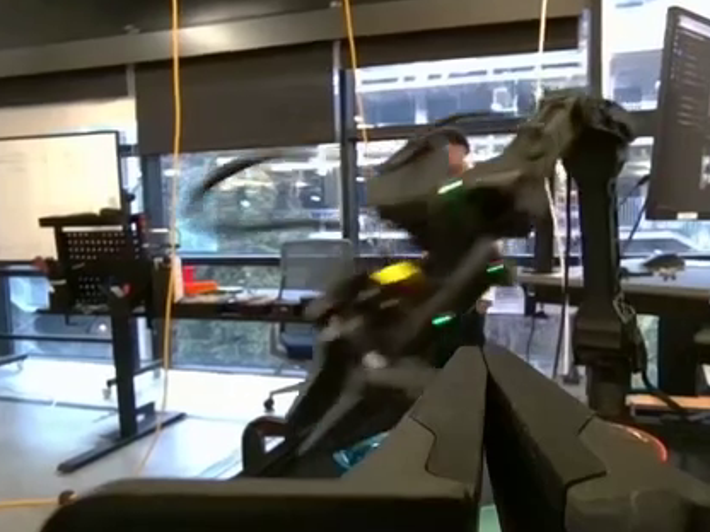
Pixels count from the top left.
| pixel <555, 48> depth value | 3.0 m. |
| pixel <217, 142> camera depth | 3.8 m. |
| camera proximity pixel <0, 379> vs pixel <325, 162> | Pixel <325, 162>. |
